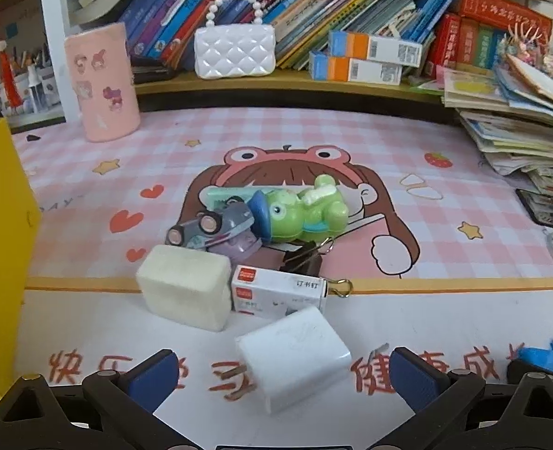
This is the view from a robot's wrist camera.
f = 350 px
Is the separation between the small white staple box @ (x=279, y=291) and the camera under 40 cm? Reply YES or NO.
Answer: YES
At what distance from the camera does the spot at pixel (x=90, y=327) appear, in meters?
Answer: Close to 0.204 m.
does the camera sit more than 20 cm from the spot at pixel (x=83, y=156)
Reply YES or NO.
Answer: YES
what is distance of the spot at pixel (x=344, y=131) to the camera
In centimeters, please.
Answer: The camera is 44.3 cm from the spot at pixel (x=344, y=131).
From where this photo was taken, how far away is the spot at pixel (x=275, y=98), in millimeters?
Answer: Looks like 521 mm.
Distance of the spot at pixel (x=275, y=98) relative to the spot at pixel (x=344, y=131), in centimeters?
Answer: Just about 14.2 cm.
